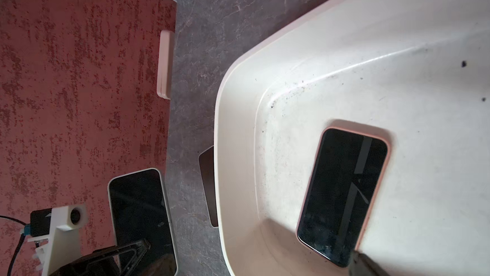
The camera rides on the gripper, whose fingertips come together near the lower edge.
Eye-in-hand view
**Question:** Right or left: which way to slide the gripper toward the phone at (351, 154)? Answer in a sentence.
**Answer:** In the photo, the phone at (351, 154) is found to the right of the gripper.

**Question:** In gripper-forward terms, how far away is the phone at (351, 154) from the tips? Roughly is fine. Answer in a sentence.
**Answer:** The along-axis distance from the fingertips to the phone at (351, 154) works out to 14 centimetres.

